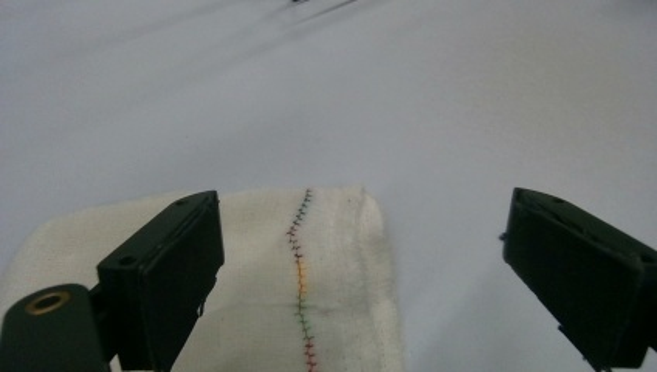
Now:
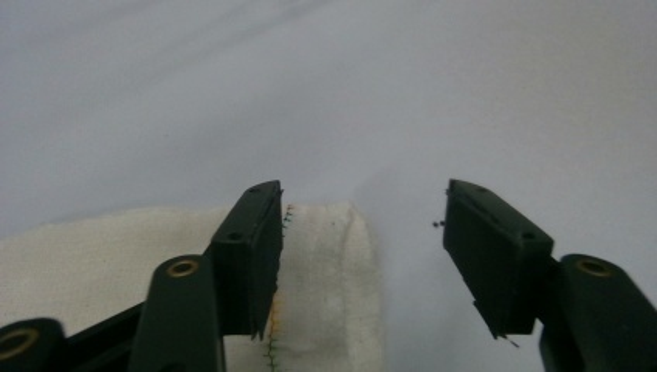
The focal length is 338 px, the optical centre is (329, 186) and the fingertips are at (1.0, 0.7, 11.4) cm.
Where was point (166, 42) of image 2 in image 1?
[177, 59]
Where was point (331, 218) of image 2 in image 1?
[347, 196]
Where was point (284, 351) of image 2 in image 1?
[313, 309]
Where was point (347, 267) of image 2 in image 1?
[363, 238]
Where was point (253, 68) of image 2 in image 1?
[263, 80]
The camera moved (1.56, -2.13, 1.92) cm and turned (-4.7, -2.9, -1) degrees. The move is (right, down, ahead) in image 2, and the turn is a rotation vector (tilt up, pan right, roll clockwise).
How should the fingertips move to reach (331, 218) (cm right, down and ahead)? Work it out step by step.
Match in image 1: (347, 196)
Lens distortion: small
Without the rotation = (347, 196) rotated by (4.7, 2.9, 1) degrees = (364, 169)
Disparity in y = 169 - 218 = -49 px
Pixels from centre = 169 - 186 = -17 px
Depth = (focal length * move down - pixels from centre * move ahead) / disparity = (338 * (-2.13) - (-17) * 1.92) / (-49) = (-719.94 - (-32.64)) / (-49) = -687.3 / (-49) = 14.0 cm
Right of the camera = (x - centre x) * depth / focal length = (331 - 329) * 14.0 / 338 = 0.1 cm
Down from the camera = (y - centre y) * depth / focal length = (218 - 186) * 14.0 / 338 = 1.3 cm
Offset = (right, down, depth) - fingertips = (0.1, 1.3, 14.0) - (1.0, 0.7, 11.4) = (-0.9, 0.6, 2.6) cm
If I closed now, would that point be between the fingertips? no
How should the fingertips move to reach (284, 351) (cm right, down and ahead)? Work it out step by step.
Match in image 1: (313, 309)
Lens distortion: small
Without the rotation = (313, 309) rotated by (4.7, 2.9, 1) degrees = (328, 278)
Disparity in y = 278 - 351 = -73 px
Pixels from centre = 278 - 186 = 92 px
Depth = (focal length * move down - pixels from centre * move ahead) / disparity = (338 * (-2.13) - 92 * 1.92) / (-73) = (-719.94 - 176.64) / (-73) = -896.58 / (-73) = 12.3 cm
Right of the camera = (x - centre x) * depth / focal length = (284 - 329) * 12.3 / 338 = -1.6 cm
Down from the camera = (y - centre y) * depth / focal length = (351 - 186) * 12.3 / 338 = 6.0 cm
Offset = (right, down, depth) - fingertips = (-1.6, 6.0, 12.3) - (1.0, 0.7, 11.4) = (-2.6, 5.3, 0.9) cm
If I closed now, would that point be between the fingertips? no
